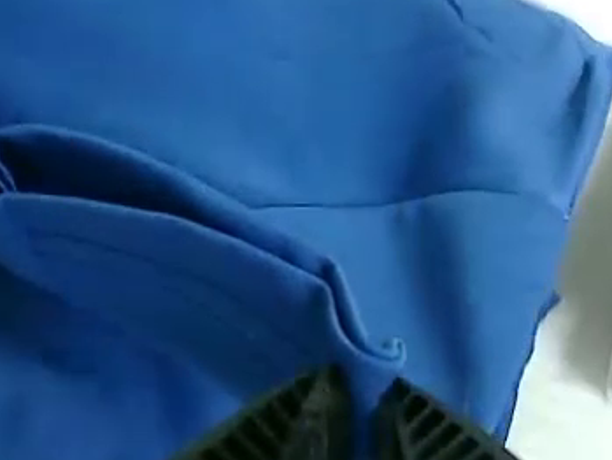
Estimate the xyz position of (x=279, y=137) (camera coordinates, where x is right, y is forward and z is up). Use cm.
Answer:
(-0.7, 22.3, 2.5)

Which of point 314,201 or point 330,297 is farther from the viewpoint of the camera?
point 314,201

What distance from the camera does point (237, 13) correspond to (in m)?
0.227

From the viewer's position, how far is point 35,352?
0.688 feet

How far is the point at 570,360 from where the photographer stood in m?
0.223

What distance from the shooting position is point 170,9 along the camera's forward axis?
22.4cm

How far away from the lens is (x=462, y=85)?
0.223 metres

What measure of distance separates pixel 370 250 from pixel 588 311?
70 mm

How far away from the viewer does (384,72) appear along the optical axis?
228 millimetres

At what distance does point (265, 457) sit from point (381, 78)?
5.62 inches

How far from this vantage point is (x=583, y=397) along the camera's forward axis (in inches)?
8.70

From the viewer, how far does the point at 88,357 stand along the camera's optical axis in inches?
8.21

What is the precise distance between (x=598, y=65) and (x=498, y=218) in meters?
0.058

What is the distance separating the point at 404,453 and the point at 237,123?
13.2 cm

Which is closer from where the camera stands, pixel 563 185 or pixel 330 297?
pixel 330 297

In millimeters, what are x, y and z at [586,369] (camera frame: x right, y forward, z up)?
(82, 223, -41)

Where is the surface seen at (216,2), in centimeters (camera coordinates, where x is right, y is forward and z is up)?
(-2.4, 22.6, 6.2)

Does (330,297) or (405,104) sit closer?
(330,297)

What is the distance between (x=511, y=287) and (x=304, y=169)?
66mm

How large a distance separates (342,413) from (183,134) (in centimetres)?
11.1

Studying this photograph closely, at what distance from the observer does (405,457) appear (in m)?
0.109
